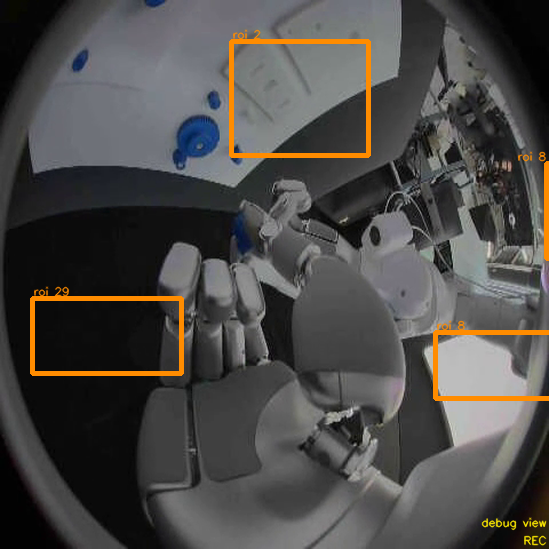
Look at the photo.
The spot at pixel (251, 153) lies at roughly 10.3 inches from the camera.
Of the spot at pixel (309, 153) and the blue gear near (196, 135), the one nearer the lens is the blue gear near (196, 135).
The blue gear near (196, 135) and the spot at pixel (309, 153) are 10.6 inches apart.
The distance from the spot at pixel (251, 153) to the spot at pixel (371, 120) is 10.8 inches.
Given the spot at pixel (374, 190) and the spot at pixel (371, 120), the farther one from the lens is the spot at pixel (374, 190).
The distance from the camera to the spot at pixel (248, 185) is 14.9 inches.
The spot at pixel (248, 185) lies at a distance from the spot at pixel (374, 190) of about 52.6 inches.
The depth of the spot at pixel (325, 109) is 7.8 inches.
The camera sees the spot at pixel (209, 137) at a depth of 6.8 inches.
